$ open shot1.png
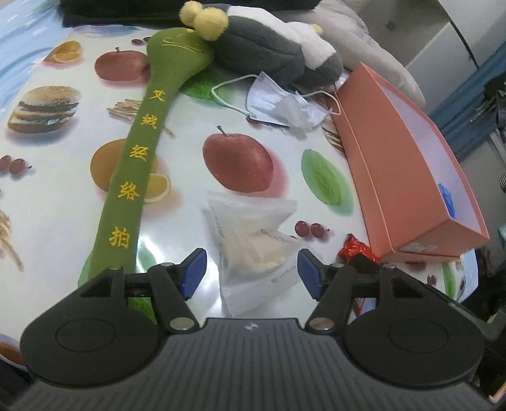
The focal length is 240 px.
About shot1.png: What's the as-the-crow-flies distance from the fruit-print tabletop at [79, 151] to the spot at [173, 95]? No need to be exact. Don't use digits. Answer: Twelve centimetres.
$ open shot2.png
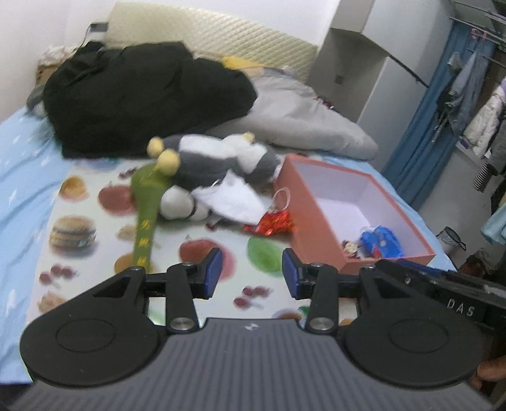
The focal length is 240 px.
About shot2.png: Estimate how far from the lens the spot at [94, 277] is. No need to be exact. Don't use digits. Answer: Twenty-nine centimetres.
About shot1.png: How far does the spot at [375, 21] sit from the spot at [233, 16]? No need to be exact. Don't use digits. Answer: Two hundred six centimetres.
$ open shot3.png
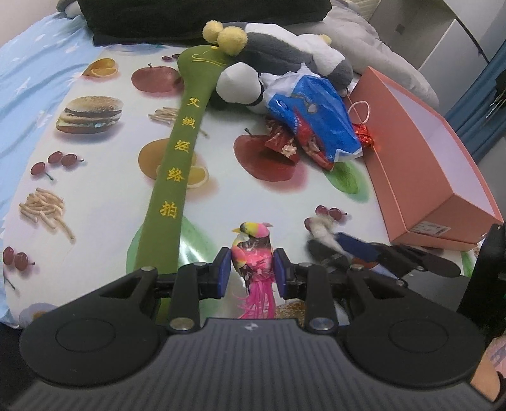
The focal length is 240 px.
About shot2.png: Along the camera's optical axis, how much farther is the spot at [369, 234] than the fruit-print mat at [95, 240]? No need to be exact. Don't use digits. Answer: Nineteen centimetres.
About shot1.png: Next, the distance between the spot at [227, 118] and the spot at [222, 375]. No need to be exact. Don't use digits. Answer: Twenty-nine centimetres.
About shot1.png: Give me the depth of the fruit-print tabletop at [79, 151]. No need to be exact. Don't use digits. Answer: Eighteen centimetres.
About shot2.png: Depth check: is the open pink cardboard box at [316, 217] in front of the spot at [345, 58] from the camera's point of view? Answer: Yes.
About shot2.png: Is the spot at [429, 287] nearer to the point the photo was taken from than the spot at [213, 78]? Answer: Yes.
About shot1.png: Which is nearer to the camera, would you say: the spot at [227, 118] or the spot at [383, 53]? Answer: The spot at [227, 118].
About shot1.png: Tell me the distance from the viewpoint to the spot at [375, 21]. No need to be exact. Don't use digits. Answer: One hundred forty-two centimetres.
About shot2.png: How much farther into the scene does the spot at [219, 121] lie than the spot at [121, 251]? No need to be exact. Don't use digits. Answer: Thirty-one centimetres.
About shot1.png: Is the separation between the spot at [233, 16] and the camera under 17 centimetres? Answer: No.
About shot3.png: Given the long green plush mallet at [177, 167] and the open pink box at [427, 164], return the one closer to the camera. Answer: The long green plush mallet.
